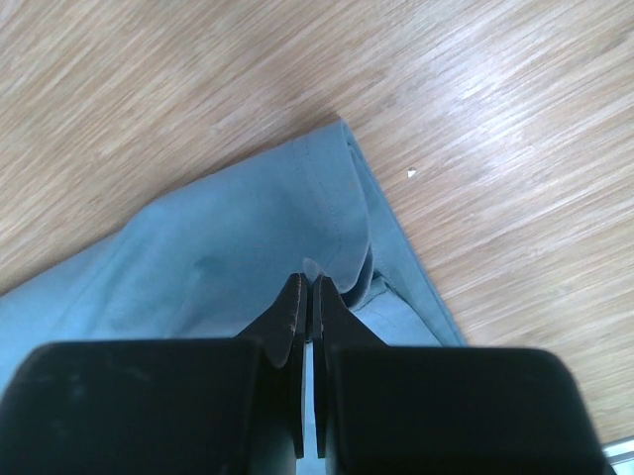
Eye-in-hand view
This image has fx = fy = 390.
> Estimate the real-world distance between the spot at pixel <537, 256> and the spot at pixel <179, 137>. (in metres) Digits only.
0.19
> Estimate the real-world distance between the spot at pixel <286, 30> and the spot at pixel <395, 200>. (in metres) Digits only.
0.09
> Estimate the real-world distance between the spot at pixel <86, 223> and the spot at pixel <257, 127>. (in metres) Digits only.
0.11
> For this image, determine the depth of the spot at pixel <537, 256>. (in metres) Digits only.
0.20
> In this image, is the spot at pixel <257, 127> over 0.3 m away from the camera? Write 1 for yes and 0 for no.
0
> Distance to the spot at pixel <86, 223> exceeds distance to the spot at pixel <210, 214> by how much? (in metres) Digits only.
0.03
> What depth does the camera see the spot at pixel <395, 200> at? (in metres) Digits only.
0.19
